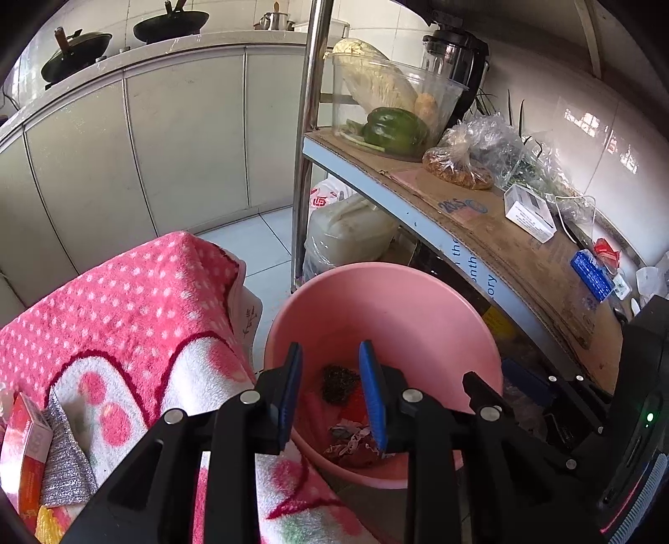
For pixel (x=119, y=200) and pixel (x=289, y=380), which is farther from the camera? Pixel (x=119, y=200).
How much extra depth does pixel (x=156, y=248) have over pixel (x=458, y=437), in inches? About 5.4 inches.
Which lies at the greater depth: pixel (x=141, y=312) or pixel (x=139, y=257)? Pixel (x=139, y=257).
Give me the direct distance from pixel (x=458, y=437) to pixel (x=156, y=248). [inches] About 10.3 inches.
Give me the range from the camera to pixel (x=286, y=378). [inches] About 3.6 inches.
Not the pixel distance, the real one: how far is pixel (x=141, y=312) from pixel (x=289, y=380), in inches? About 6.1 inches.
